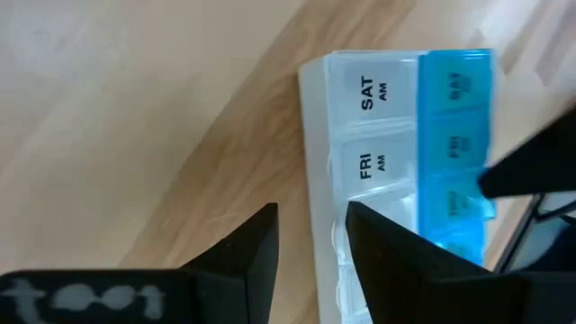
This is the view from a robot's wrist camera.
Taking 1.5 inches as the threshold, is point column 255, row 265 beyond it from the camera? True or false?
true
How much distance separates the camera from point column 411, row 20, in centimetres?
approx. 13.9 centimetres
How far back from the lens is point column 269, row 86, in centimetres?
approx. 11.7 centimetres
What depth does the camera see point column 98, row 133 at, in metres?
approx. 0.096 metres
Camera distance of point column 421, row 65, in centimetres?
approx. 12.0 centimetres
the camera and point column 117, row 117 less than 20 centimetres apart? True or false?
true
